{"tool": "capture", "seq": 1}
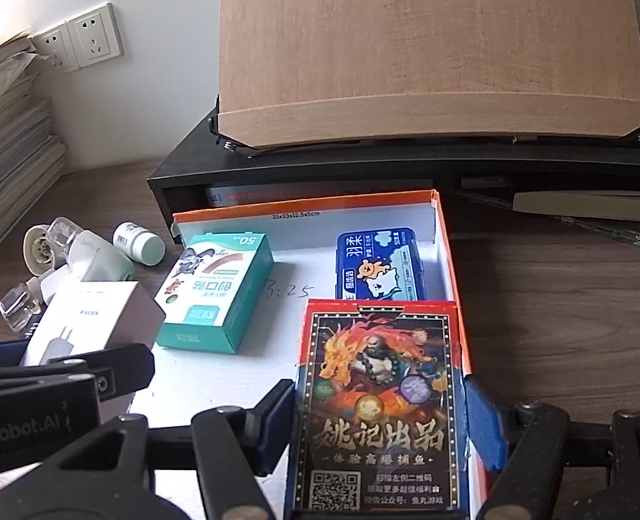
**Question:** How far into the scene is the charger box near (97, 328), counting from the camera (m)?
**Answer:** That's 0.166 m.

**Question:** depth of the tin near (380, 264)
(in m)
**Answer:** It's 0.308 m away.

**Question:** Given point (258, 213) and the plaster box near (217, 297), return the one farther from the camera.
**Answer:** Point (258, 213) is more distant.

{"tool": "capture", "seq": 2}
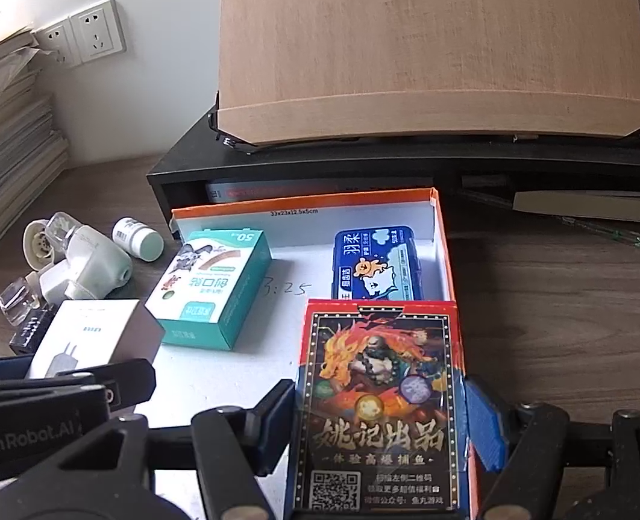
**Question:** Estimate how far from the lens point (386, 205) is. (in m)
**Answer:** It's 0.352 m away.

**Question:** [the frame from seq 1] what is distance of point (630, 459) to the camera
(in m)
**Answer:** I'd estimate 0.060 m.

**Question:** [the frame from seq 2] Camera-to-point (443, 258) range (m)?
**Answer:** 0.280 m from the camera.

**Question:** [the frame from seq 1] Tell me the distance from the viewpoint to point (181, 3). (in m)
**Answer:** I'd estimate 0.489 m.

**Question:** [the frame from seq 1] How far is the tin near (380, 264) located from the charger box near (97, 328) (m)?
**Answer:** Looks like 0.196 m.

